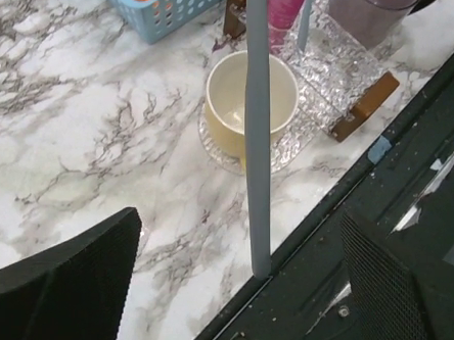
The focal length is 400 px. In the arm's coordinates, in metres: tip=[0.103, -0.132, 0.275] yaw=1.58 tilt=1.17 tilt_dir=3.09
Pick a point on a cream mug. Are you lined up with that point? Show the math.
Cream mug: at (226, 83)
Where the gripper would land if lowered straight down: (212, 261)
Offset right in the picture ≈ 0.005 m
Offset up in the picture ≈ 0.160 m
Picture right, in the arm's axes = (cos(yaw), sin(yaw)) = (cos(1.58), sin(1.58)) = (-0.009, 1.000)
Picture up, in the arm's axes = (-sin(yaw), cos(yaw)) = (-1.000, -0.009)
Move = offset right × picture right + offset up × picture up = 0.005 × (-0.009, 1.000) + 0.160 × (-1.000, -0.009) = (-0.160, 0.004) m
Target = tip + move = (0.103, -0.132) + (-0.160, 0.004) = (-0.057, -0.128) m
Length of the move = √((-0.160)² + 0.004²) = 0.160 m
Lined up (within 0.02 m)? 0.160 ≥ 0.02, so no
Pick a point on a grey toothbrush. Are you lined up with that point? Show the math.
Grey toothbrush: at (258, 85)
Where the gripper would land if lowered straight down: (212, 261)
Offset right in the picture ≈ 0.003 m
Offset up in the picture ≈ 0.041 m
Picture right, in the arm's axes = (cos(yaw), sin(yaw)) = (cos(1.58), sin(1.58)) = (-0.009, 1.000)
Picture up, in the arm's axes = (-sin(yaw), cos(yaw)) = (-1.000, -0.009)
Move = offset right × picture right + offset up × picture up = 0.003 × (-0.009, 1.000) + 0.041 × (-1.000, -0.009) = (-0.041, 0.003) m
Target = tip + move = (0.103, -0.132) + (-0.041, 0.003) = (0.062, -0.129) m
Length of the move = √((-0.041)² + 0.003²) = 0.041 m
Lined up (within 0.02 m)? 0.041 ≥ 0.02, so no
